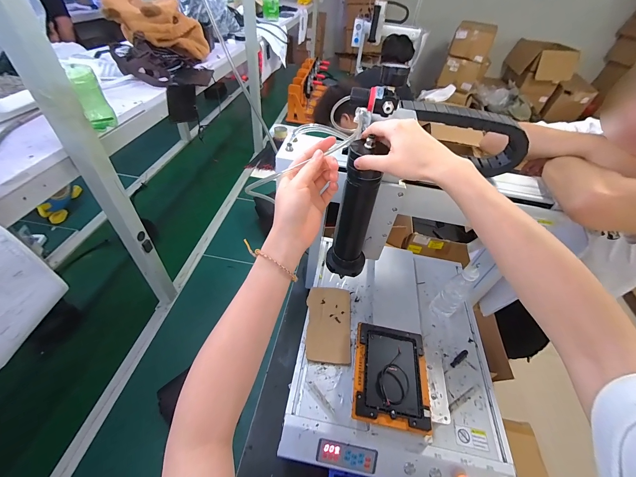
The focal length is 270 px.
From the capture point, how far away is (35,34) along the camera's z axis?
1.262 feet

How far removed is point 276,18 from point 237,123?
0.735m

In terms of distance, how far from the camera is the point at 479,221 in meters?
0.309

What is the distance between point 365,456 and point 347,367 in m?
0.166

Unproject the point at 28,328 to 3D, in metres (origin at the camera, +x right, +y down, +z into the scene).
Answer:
(-0.510, 0.159, 0.473)

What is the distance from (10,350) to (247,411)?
19.16 inches

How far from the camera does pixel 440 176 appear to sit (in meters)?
0.318

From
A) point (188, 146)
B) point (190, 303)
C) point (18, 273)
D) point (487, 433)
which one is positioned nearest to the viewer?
point (18, 273)

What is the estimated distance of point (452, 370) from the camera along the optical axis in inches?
25.54

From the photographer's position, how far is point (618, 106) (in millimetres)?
599

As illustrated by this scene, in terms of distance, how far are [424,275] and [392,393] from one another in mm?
409

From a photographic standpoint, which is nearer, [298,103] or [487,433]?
[487,433]

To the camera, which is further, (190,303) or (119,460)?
(190,303)

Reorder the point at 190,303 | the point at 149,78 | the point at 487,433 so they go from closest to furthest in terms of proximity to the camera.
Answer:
1. the point at 487,433
2. the point at 149,78
3. the point at 190,303

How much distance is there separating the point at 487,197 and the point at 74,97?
0.642m

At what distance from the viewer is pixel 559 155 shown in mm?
614

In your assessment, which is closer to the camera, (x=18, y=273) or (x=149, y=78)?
(x=18, y=273)

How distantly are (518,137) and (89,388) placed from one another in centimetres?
144.7

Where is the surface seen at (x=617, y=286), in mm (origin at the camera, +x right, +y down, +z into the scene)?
(836, 133, 749)

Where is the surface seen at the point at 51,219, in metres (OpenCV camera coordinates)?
(-1.091, -0.078, 1.098)

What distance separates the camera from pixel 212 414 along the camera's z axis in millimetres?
251

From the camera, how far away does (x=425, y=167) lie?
0.324 m

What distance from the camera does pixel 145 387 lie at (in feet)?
2.455
